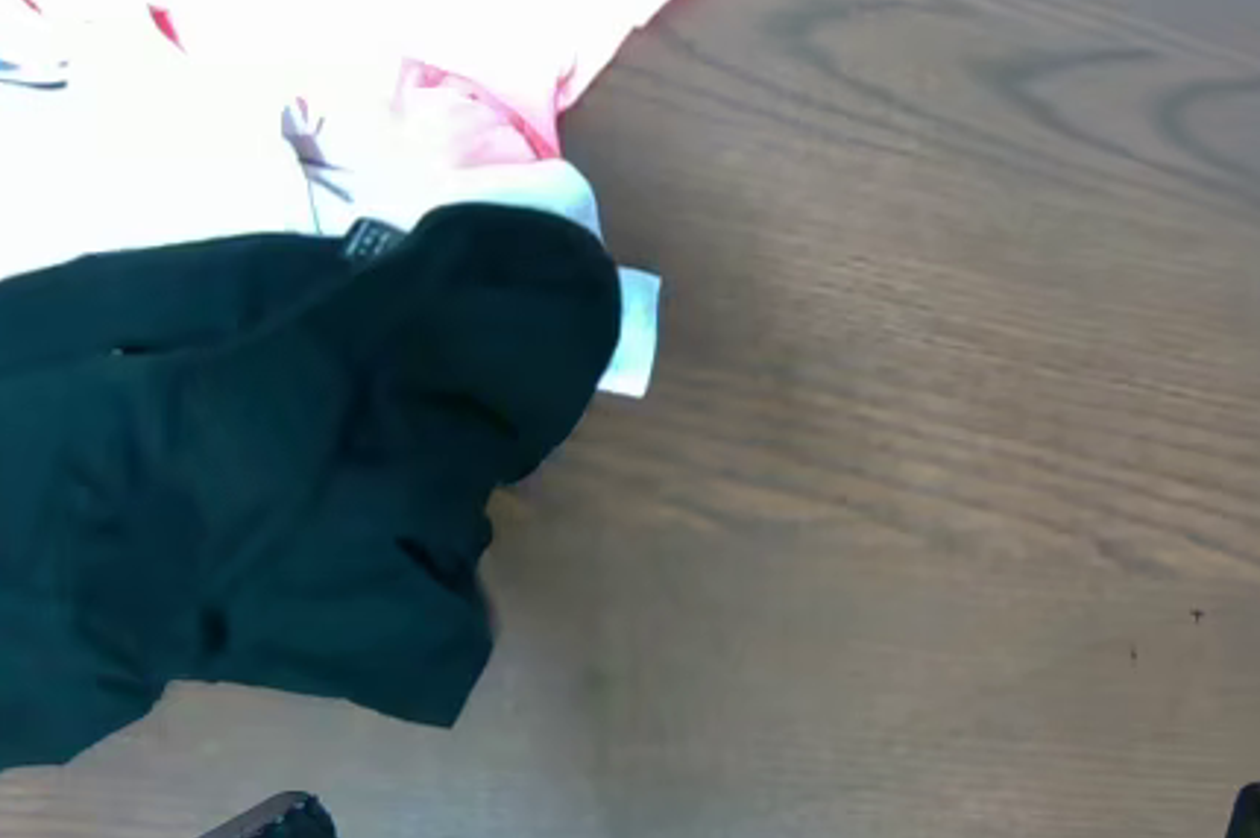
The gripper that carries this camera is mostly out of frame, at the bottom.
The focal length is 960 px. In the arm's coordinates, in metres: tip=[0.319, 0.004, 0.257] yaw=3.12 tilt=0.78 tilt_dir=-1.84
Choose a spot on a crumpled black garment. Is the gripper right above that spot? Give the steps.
Crumpled black garment: pixel (171, 473)
Spot straight below the gripper: (579, 802)
Error right in the image ≈ -0.135 m
Error up in the image ≈ 0.097 m
Image right, in the arm's axes = (cos(yaw), sin(yaw)) = (cos(3.12), sin(3.12)) = (-1.000, 0.022)
Image up, in the arm's axes = (-sin(yaw), cos(yaw)) = (-0.022, -1.000)
Move = error right × image right + error up × image up = -0.135 × (-1.000, 0.022) + 0.097 × (-0.022, -1.000) = (0.133, -0.100) m
Goal = tip + move = (0.319, 0.004) + (0.133, -0.100) = (0.452, -0.096) m
Distance to move = √(0.133² + (-0.100)²) = 0.166 m
Lined up (within 0.02 m)? 0.166 ≥ 0.02, so no
